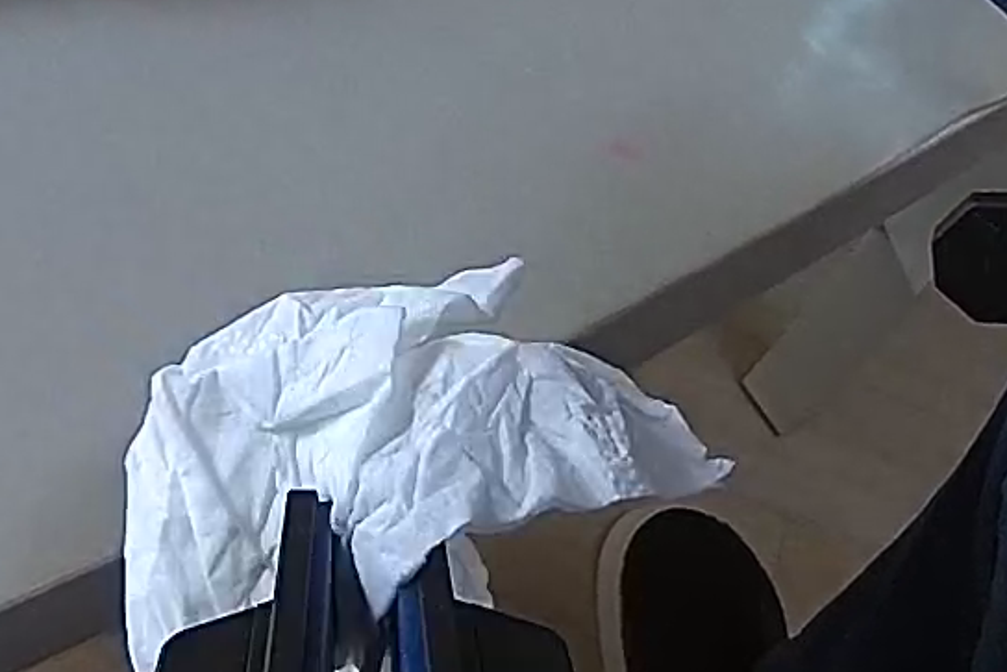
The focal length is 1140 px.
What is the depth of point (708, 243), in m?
0.287
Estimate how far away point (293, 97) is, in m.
0.290
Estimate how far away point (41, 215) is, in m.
0.257
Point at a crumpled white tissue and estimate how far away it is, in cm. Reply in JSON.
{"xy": [404, 417], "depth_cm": 11.6}
